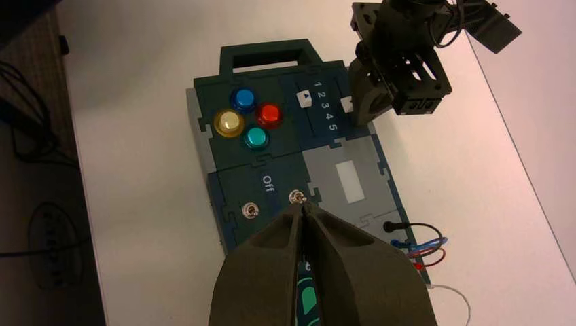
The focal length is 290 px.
(1) distance from camera to the point near column 51, row 180 (centimeters)?
Solution: 59 cm
(2) Is pixel column 37, row 303 nearer to the point the photo was taken from than pixel column 70, row 274?
Solution: Yes
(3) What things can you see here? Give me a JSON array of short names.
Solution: ["task board", "coloured round buttons", "toggle switches", "sliders", "cables", "gripper fingers", "robot gripper", "white table"]
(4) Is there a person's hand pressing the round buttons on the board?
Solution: No, there isn't.
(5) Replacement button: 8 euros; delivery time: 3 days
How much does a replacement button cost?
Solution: 8 euros
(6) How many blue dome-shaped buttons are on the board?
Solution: One
(7) Need to know how much deeper pixel column 372, row 218 is than pixel column 294, row 220. Give it in centimeters.
Solution: 23 cm
